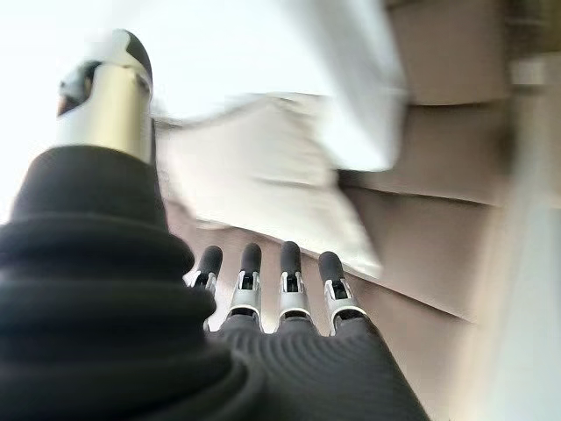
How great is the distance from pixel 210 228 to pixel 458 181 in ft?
2.53

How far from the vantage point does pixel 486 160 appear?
0.53 metres

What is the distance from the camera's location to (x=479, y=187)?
1.740ft

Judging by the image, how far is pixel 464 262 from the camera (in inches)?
20.36

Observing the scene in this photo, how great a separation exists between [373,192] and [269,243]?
337 mm

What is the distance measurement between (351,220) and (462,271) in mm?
215

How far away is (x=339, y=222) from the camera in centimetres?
63.7

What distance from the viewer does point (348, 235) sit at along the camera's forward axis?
633 mm

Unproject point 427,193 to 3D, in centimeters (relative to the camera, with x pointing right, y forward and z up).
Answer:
(33.8, 57.0, -0.2)

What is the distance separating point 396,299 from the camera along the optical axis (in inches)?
21.94

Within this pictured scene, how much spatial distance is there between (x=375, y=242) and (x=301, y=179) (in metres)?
0.21

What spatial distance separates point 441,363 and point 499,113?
47.1 cm

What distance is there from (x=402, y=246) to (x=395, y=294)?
0.314 feet

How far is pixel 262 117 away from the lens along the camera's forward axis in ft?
1.79

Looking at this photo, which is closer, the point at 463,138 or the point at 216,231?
the point at 463,138

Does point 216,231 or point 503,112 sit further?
point 216,231

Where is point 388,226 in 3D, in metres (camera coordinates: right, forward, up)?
(0.276, 0.602, -0.074)

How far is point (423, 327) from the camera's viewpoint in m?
0.52

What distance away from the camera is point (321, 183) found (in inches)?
24.55

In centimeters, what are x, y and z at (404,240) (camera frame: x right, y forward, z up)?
(29.5, 57.6, -9.9)

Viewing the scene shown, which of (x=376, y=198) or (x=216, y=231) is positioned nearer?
(x=376, y=198)
